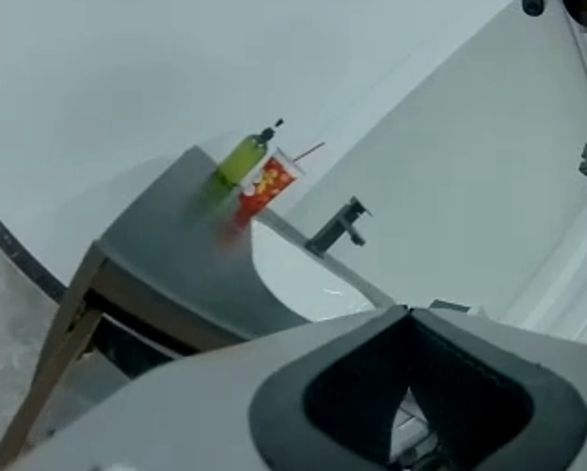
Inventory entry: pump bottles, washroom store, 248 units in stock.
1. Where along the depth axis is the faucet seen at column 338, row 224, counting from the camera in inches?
29.0 in
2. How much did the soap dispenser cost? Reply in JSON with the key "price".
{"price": "can't tell from the photo"}
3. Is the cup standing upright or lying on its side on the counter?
Standing upright
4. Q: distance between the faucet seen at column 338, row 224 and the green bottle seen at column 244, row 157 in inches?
11.3 in
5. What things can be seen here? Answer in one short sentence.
There is a green pump bottle, a red patterned cup with a straw, a dark faucet, a white sink and a grey counter, with part of a gripper in front.
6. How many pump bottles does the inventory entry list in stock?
248 units
